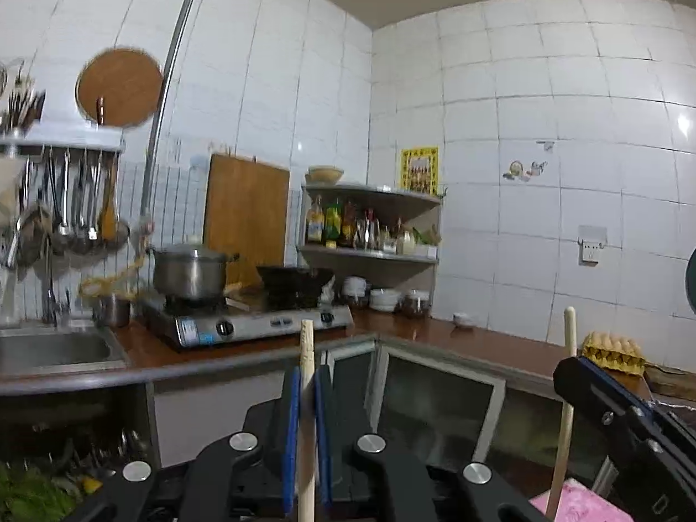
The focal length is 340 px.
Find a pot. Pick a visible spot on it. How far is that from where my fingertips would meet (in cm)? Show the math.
Where the fingertips would meet: at (304, 382), depth ≈ 13.1 cm
Pot: at (190, 271), depth ≈ 99.8 cm
Forward = object depth - fingertip depth = 99.8 - 13.1 = 86.7 cm
Right of the fingertips ≈ -34.8 cm
Down from the fingertips ≈ -10.0 cm
Straight-line distance = sqrt(forward^2 + right^2 + down^2) = sqrt(86.7^2 + (-34.8)^2 + (-10.0)^2) = 94.0 cm
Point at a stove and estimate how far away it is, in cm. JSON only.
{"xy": [249, 318], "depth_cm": 100.9}
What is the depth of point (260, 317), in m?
1.035
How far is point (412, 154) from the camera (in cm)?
179.8
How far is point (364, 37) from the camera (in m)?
1.863
